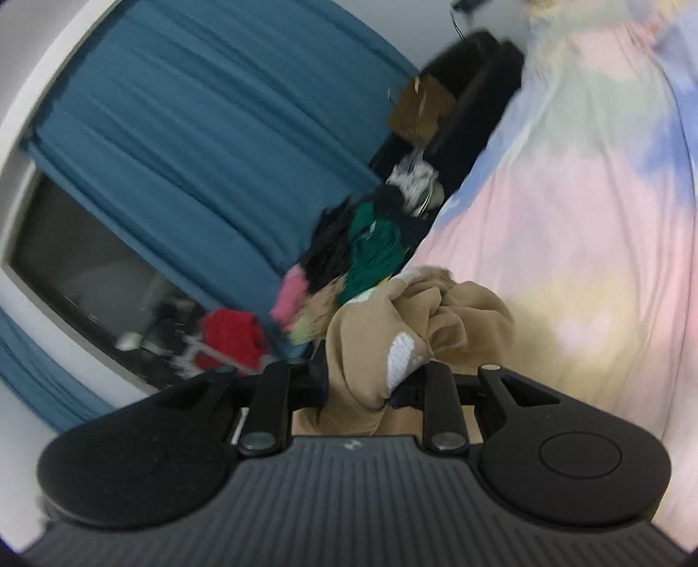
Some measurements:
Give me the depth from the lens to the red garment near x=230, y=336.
1.19 m
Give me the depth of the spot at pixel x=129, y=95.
1.17 m
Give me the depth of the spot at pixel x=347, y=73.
1.47 m
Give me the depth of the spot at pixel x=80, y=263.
1.43 m
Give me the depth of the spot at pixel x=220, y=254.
1.39 m
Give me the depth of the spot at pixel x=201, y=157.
1.33 m
